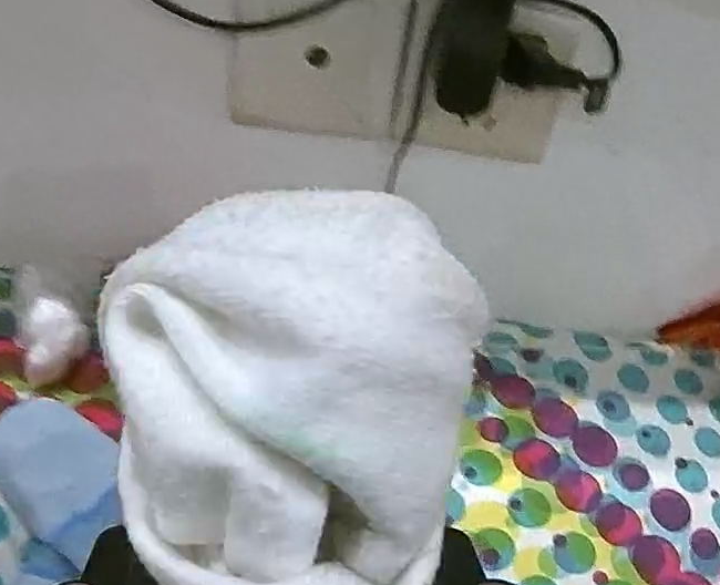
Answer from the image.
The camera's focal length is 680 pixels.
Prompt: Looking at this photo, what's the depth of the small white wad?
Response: 33.0 cm

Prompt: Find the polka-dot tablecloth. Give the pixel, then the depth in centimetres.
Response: <618, 485>, 35.0 cm

